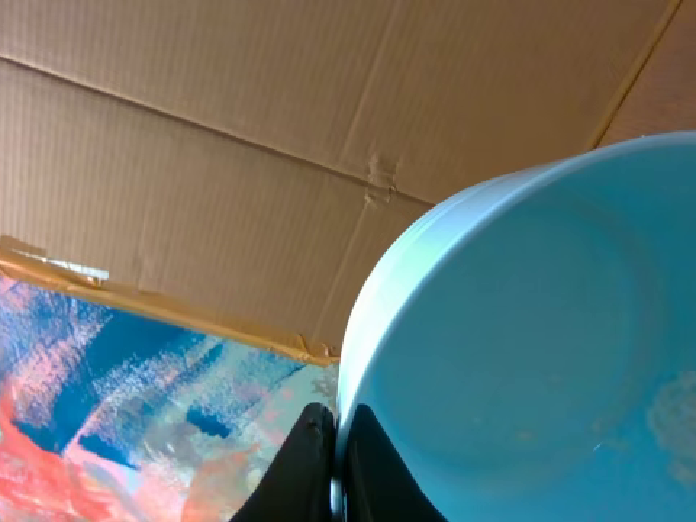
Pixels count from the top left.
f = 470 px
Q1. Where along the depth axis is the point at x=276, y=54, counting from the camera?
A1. 15.9 inches

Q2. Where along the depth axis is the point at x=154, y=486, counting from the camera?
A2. 25.7 inches

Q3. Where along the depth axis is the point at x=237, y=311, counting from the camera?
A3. 20.5 inches

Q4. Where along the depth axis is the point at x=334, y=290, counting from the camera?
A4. 20.1 inches

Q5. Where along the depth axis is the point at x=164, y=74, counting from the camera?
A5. 16.1 inches

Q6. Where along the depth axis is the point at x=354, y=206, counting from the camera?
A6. 18.4 inches

